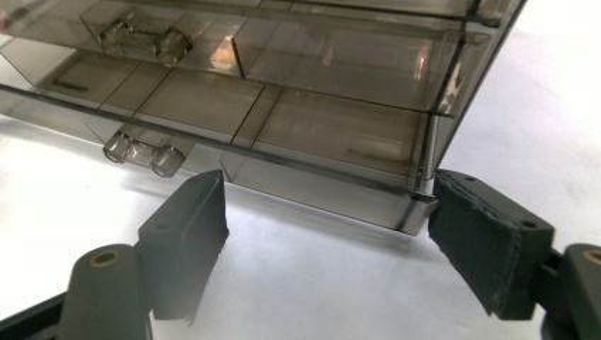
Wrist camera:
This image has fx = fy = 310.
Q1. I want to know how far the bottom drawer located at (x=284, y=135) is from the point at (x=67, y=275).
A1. 10.7 centimetres

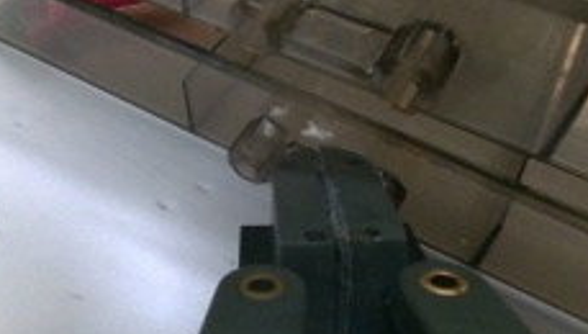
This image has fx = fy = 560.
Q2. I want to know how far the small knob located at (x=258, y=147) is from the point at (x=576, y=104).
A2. 5.2 centimetres

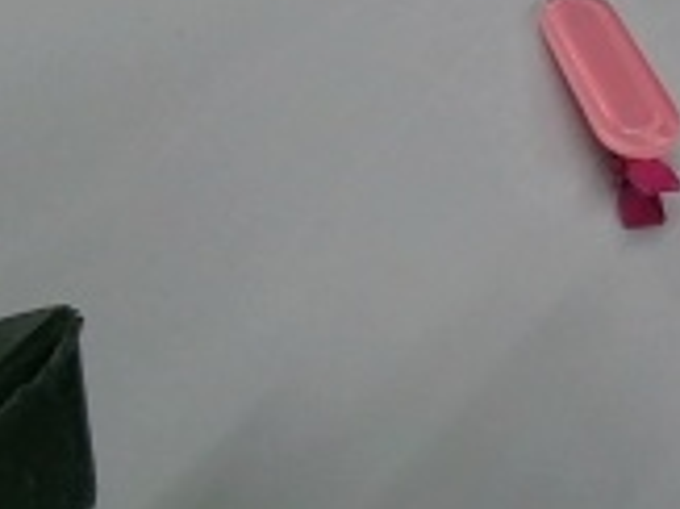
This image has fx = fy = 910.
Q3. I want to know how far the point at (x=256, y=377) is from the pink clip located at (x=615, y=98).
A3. 8.0 centimetres

